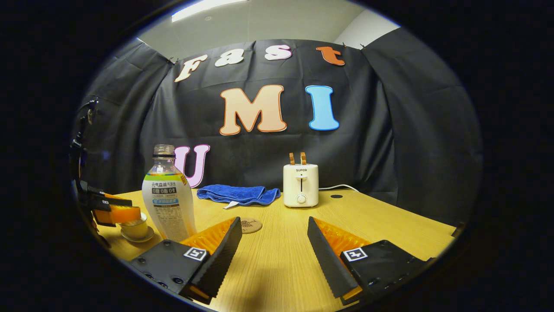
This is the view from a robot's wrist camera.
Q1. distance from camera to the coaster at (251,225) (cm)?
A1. 32.5 cm

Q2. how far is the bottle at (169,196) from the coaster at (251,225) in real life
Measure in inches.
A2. 10.7 in

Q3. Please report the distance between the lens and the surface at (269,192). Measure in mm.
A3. 627 mm

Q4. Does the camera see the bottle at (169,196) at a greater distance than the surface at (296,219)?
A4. no

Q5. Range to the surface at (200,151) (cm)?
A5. 78.4 cm

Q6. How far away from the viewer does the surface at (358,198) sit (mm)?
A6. 527 mm

